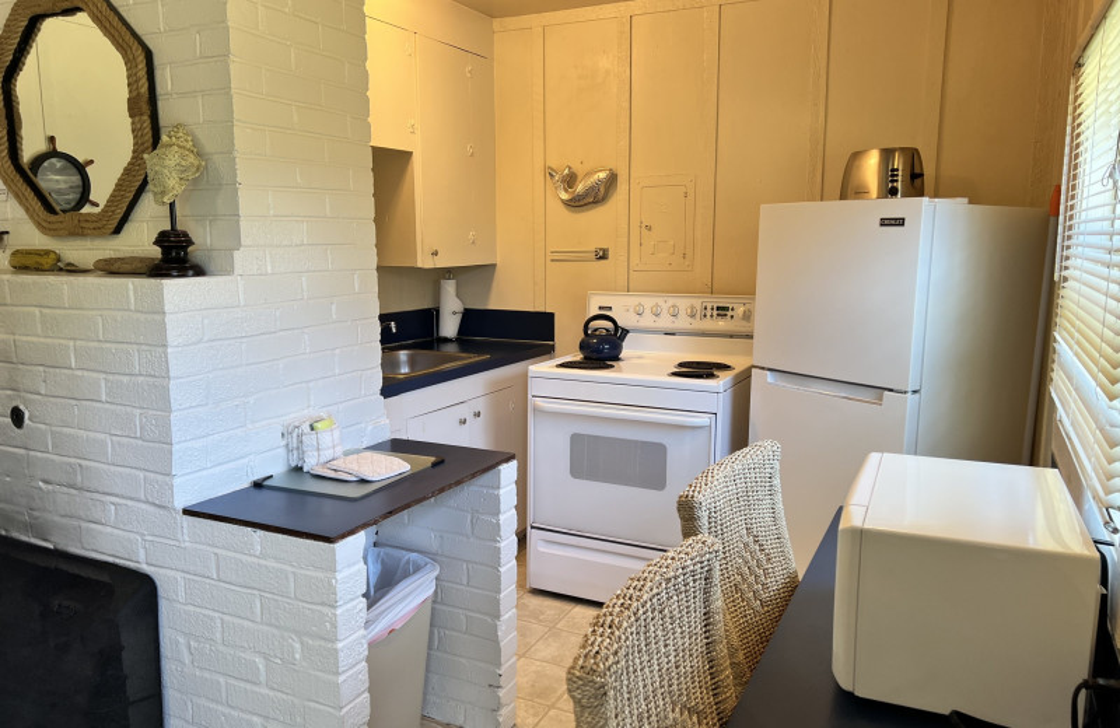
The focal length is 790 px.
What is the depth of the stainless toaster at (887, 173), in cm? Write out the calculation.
Edges: (841, 177), (924, 173)
Actual size ≈ 28.3 cm
Apparent size = √((924 - 841)² + (177 - 173)²) = 83 px
Depth = focal length × actual size / apparent size = 790 × 28.3 / 83 = 269.4 cm
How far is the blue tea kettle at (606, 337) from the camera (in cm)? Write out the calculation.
Edges: (581, 337), (626, 337)
Actual size ≈ 18.9 cm
Apparent size = 626 - 581 = 45 px
Depth = focal length × actual size / apparent size = 790 × 18.9 / 45 = 331.8 cm
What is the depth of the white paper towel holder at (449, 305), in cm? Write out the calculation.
Edges: (449, 272), (447, 339)
Actual size ≈ 33.7 cm
Apparent size = √((449 - 447)² + (339 - 272)²) = 67 px
Depth = focal length × actual size / apparent size = 790 × 33.7 / 67 = 397.4 cm
